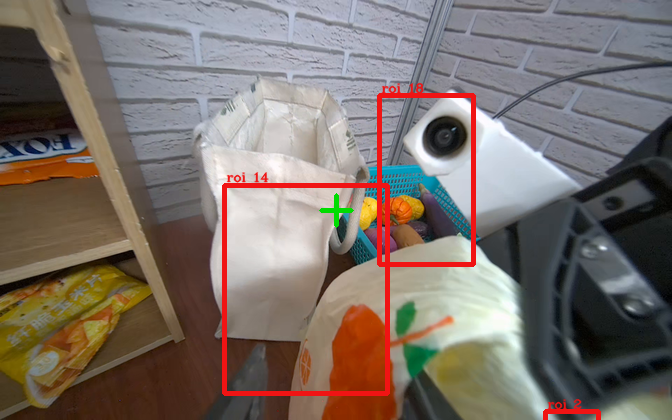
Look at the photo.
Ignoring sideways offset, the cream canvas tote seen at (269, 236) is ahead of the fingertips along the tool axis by 14.9 centimetres.
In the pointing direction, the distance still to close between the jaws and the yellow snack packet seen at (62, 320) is 14.0 centimetres.
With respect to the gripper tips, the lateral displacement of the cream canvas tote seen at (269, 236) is 6.0 centimetres to the left.
